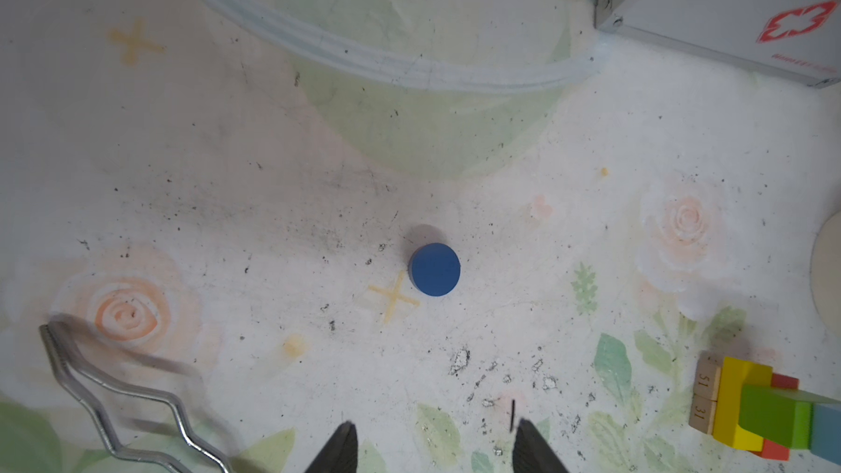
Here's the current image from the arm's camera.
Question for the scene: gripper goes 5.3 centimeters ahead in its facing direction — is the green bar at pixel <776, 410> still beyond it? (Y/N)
Y.
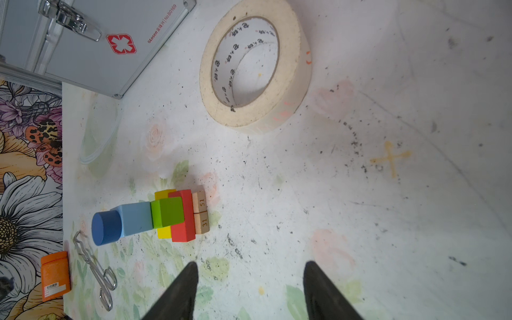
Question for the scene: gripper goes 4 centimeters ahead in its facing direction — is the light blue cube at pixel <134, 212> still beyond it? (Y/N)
Y.
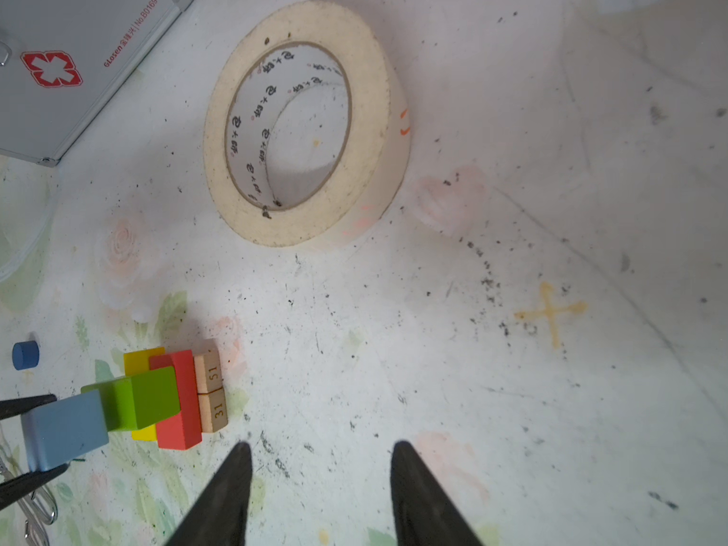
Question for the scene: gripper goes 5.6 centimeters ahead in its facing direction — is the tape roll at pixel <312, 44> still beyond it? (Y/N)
Y.
